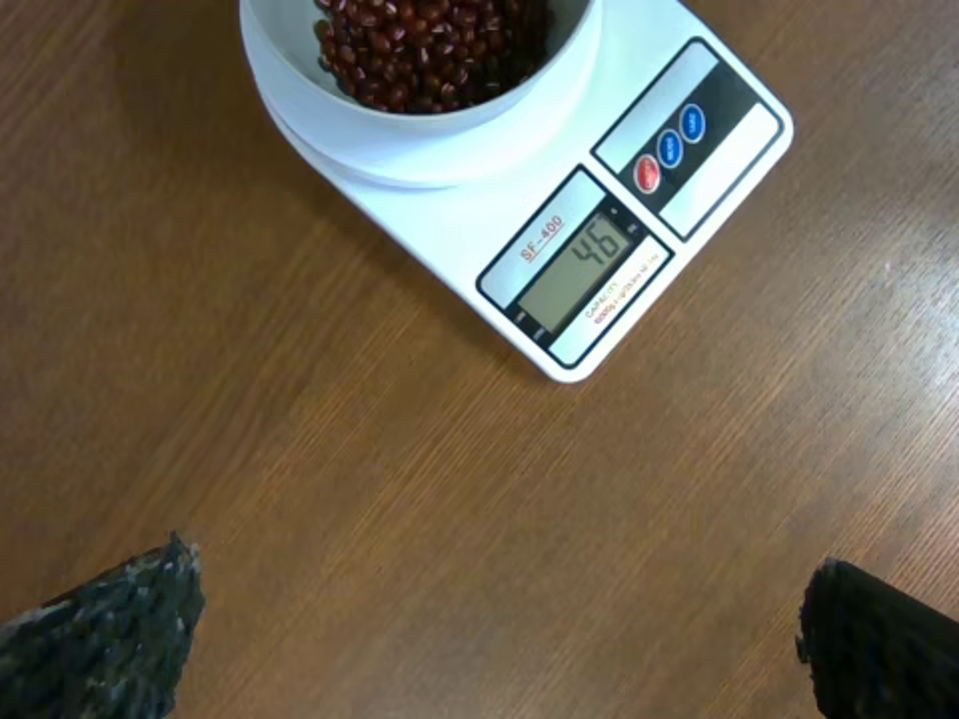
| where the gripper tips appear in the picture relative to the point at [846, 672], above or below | above |
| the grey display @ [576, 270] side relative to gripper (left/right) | right |
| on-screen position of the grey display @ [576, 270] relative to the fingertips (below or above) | above |
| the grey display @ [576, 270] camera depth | 10.7 in |
